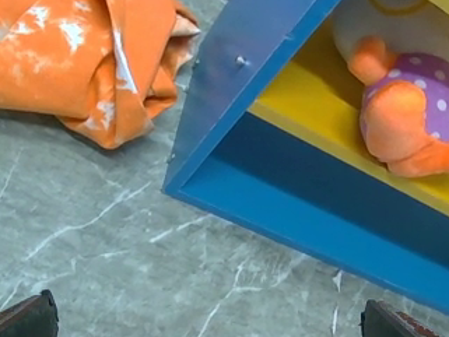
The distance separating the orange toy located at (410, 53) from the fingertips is 0.31 m.
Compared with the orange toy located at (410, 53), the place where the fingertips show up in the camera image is lower.
